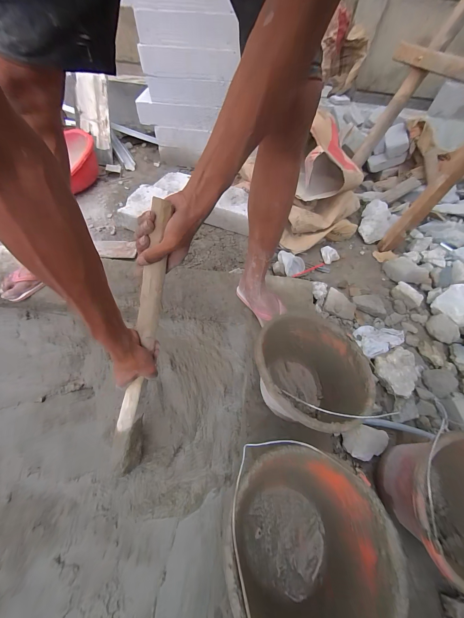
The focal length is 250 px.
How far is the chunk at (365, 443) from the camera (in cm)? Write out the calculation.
Opposite edges: (342, 442), (388, 442)
Real span ~ 11.2 cm
Span in pixels = 388 - 342 = 46 px
Distance = focal length * real span / span in pixels = 250 * 11.2 / 46 = 60.9 cm
